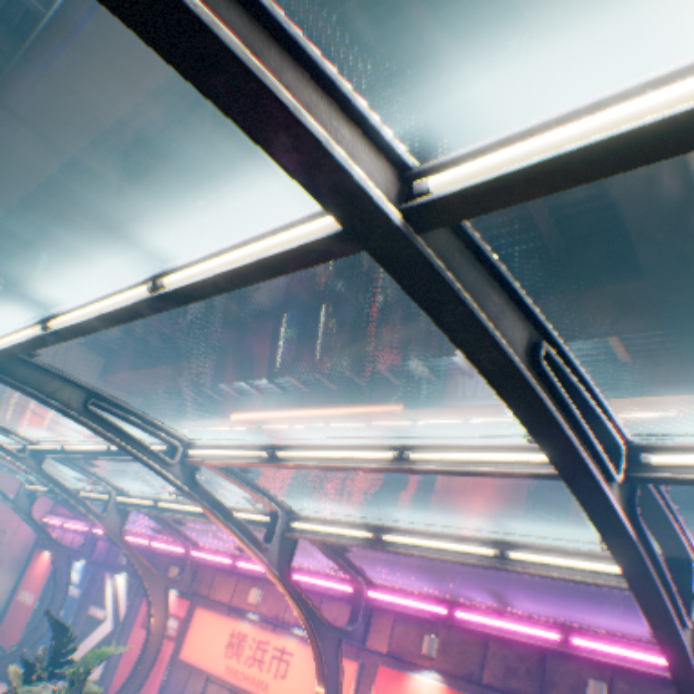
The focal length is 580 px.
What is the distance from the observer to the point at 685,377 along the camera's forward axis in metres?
17.4

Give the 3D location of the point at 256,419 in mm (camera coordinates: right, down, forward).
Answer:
(-4806, 3909, 29732)

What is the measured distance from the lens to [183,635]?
17409 millimetres

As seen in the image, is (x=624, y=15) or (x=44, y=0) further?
(x=44, y=0)

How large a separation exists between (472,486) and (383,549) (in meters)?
31.1

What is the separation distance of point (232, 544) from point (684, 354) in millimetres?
13829

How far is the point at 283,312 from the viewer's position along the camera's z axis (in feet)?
73.1

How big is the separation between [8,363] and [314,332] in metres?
13.0

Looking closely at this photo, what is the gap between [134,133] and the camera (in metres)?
16.3

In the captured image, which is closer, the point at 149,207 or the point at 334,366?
the point at 149,207

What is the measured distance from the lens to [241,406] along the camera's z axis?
101ft

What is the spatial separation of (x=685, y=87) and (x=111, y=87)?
13.0m

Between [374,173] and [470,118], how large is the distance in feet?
42.6

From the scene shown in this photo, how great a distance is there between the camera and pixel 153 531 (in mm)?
21483

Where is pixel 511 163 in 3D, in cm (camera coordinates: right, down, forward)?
(73, -80, 276)

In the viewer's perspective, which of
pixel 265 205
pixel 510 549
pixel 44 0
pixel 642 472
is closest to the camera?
pixel 642 472

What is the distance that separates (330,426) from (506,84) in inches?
668

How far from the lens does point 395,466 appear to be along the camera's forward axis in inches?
270

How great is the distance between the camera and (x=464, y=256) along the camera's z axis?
3.62 m

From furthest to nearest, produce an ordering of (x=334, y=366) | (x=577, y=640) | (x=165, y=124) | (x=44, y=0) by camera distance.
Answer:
(x=334, y=366) → (x=165, y=124) → (x=44, y=0) → (x=577, y=640)

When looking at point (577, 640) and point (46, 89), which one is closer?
point (577, 640)

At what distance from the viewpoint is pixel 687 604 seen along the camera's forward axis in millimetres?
6578

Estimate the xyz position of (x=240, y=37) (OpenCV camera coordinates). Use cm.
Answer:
(-44, -122, 244)
